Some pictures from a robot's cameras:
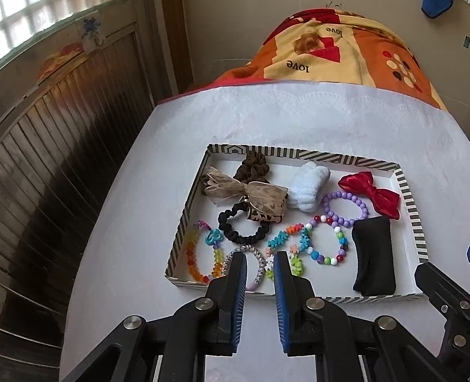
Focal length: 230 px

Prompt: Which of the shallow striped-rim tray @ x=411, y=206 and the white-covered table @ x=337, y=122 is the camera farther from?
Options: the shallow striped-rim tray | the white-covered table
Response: the white-covered table

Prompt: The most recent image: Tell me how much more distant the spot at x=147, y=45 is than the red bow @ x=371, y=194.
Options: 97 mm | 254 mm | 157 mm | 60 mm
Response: 254 mm

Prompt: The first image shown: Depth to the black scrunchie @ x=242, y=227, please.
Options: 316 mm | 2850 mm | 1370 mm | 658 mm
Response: 316 mm

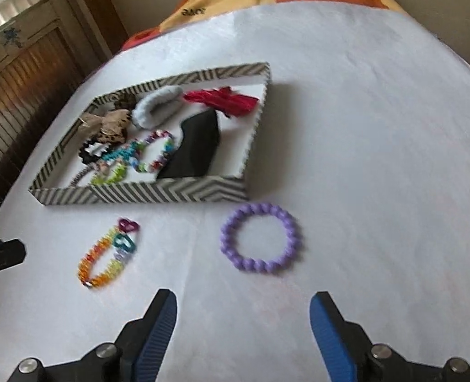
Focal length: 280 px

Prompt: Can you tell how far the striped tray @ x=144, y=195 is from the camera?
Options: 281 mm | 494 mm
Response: 281 mm

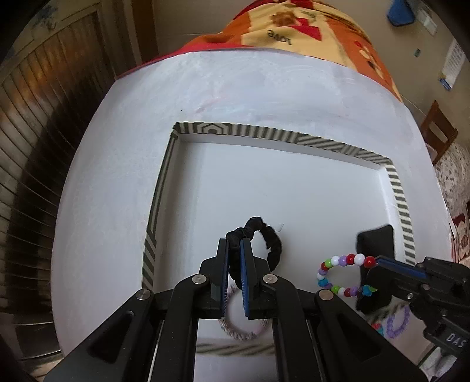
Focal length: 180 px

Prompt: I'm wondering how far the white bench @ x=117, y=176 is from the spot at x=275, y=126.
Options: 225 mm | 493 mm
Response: 225 mm

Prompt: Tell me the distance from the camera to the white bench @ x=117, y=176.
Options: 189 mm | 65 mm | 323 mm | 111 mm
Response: 189 mm

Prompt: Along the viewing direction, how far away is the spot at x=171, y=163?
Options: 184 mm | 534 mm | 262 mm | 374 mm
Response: 184 mm

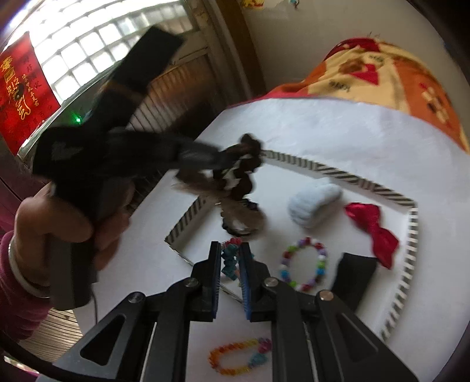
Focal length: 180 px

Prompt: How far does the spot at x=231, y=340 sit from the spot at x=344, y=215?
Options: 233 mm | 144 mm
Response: 233 mm

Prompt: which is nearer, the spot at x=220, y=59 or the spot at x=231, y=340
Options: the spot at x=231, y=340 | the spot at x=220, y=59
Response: the spot at x=231, y=340

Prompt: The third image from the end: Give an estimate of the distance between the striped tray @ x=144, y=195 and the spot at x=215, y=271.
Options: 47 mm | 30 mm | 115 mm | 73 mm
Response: 115 mm

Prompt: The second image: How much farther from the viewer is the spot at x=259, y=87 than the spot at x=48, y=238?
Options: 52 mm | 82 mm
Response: 82 mm

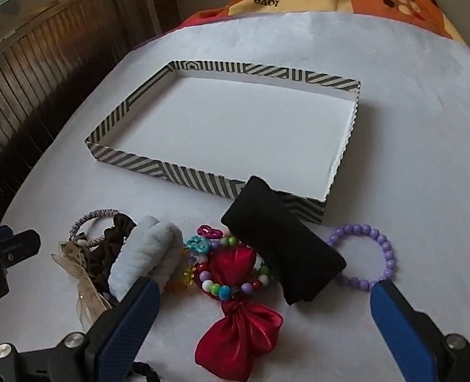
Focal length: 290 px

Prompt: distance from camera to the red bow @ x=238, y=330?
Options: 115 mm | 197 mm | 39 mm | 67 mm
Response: 197 mm

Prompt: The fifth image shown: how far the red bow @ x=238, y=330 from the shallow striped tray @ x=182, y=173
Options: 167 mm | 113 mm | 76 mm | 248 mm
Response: 167 mm

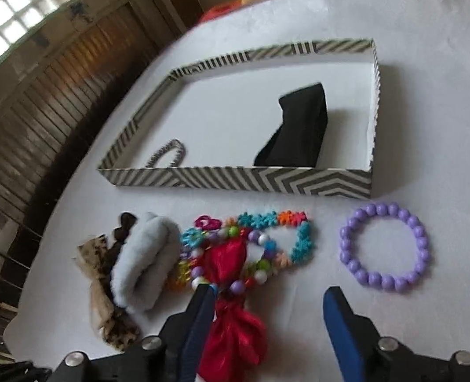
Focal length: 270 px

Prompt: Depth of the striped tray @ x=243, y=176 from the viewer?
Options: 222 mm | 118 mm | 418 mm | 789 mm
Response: 222 mm

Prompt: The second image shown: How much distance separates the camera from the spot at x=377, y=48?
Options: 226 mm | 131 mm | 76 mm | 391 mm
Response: 391 mm

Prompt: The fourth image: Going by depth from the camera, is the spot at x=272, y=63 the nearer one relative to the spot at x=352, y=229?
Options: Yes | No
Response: No

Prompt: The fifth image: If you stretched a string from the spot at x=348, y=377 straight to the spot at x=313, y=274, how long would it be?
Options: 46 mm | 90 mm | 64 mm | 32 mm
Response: 90 mm

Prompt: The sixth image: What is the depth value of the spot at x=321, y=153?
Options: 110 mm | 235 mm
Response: 235 mm

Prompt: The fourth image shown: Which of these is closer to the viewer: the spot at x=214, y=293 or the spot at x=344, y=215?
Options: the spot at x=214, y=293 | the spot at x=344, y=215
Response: the spot at x=214, y=293

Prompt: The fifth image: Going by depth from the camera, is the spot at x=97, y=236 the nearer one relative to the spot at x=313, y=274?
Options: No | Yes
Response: No

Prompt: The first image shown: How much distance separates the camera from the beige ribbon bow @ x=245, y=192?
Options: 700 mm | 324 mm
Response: 324 mm

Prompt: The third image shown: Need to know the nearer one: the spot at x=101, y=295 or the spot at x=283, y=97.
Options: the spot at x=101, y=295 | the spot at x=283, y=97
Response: the spot at x=101, y=295

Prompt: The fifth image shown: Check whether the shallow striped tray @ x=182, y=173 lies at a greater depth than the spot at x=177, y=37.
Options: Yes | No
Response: No

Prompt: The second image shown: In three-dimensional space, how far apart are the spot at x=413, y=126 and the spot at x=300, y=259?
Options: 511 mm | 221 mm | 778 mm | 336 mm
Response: 221 mm

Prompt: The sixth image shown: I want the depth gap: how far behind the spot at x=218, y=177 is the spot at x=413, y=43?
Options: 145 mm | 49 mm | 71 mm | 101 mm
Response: 49 mm

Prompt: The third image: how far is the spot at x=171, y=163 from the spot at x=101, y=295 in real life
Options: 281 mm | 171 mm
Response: 171 mm

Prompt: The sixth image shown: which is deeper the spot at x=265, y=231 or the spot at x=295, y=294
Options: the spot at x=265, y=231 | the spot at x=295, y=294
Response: the spot at x=265, y=231

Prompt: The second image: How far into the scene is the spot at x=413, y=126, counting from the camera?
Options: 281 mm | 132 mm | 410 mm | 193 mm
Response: 281 mm

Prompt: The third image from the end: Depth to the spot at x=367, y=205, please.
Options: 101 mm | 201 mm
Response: 201 mm

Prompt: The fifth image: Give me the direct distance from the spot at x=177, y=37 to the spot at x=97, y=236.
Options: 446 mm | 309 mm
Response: 446 mm

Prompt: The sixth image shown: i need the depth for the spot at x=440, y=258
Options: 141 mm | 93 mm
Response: 141 mm

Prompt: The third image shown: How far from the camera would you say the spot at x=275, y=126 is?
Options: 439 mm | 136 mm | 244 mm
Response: 244 mm

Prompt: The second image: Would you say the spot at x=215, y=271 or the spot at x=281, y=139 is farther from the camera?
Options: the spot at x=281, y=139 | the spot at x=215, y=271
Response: the spot at x=281, y=139

